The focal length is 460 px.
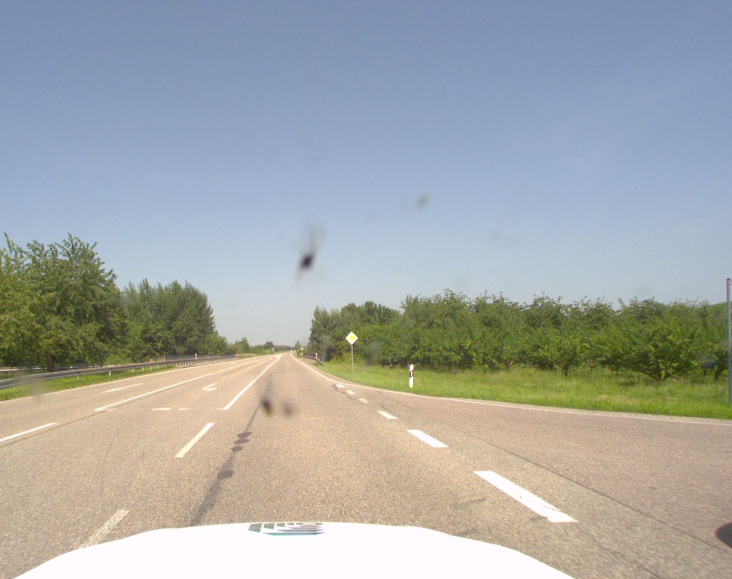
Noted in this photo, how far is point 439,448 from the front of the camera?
7.02m

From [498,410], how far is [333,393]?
19.5ft

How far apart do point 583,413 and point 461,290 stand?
53.5 m

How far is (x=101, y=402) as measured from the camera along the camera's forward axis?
479 inches

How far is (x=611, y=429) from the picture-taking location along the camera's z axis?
30.9 ft

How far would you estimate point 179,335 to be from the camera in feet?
222

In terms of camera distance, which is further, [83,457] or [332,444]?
[332,444]

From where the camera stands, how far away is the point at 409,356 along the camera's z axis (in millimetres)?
38261

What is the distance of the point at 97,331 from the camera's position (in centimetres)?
3250

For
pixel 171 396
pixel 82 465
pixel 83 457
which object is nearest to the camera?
pixel 82 465

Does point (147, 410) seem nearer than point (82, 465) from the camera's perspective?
No

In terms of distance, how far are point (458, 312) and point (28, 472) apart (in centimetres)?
5997

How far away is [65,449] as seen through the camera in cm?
613

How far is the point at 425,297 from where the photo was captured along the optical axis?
65094 mm

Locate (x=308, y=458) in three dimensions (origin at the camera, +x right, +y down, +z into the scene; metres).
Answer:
(-0.82, 2.33, 6.14)

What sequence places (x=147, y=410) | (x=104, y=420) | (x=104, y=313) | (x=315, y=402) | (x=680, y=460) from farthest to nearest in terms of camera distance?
(x=104, y=313)
(x=315, y=402)
(x=147, y=410)
(x=104, y=420)
(x=680, y=460)

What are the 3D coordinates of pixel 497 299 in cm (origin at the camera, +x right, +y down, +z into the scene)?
(1845, 186, 7202)

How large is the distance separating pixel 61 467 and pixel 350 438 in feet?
14.8

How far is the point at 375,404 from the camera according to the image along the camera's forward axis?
12.9 metres

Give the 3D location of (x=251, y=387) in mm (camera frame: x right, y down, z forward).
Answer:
(-4819, 3984, 18165)

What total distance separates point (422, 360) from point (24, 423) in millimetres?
31869

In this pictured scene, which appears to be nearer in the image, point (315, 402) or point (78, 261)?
point (315, 402)

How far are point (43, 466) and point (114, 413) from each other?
17.6ft
